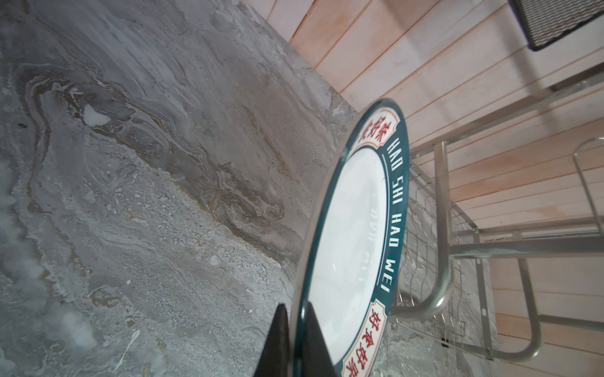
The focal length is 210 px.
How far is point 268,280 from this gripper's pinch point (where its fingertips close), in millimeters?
182

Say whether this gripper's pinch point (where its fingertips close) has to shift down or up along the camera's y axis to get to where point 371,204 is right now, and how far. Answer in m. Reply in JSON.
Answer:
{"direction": "up", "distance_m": 0.041}

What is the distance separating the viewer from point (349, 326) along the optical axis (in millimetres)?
160

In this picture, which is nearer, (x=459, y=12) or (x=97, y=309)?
(x=97, y=309)

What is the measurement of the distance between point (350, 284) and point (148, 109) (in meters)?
0.27

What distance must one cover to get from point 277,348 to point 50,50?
318 millimetres

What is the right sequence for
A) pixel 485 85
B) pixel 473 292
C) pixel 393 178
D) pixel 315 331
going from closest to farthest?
pixel 315 331 → pixel 393 178 → pixel 485 85 → pixel 473 292

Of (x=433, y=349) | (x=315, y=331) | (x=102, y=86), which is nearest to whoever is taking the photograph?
(x=315, y=331)

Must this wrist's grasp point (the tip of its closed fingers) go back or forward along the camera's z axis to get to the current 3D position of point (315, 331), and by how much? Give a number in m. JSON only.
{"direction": "back", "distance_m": 0.021}

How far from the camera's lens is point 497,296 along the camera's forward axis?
67.6 cm

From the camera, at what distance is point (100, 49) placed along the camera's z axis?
224 millimetres

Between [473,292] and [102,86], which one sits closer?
[102,86]

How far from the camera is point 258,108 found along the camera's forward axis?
0.32 meters

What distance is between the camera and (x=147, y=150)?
0.23m

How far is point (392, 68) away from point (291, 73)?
0.18 m

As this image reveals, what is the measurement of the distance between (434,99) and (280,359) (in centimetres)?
48.9

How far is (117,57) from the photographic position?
231 mm

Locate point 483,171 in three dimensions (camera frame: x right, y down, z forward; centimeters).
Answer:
(45.6, -4.8, 51.6)

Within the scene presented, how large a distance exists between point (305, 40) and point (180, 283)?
40.5cm

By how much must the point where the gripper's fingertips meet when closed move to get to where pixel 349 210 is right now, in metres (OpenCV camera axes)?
(0.037, -0.039, 0.056)

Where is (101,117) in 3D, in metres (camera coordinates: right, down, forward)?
(-0.195, -0.070, 0.212)

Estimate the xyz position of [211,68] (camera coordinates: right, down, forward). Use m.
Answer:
(-0.117, -0.160, 0.292)

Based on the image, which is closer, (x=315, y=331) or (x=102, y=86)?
(x=315, y=331)

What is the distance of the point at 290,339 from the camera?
0.07 m

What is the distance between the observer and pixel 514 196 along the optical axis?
55.4cm

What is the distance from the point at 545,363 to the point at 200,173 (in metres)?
0.94

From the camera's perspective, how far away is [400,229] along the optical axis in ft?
0.67
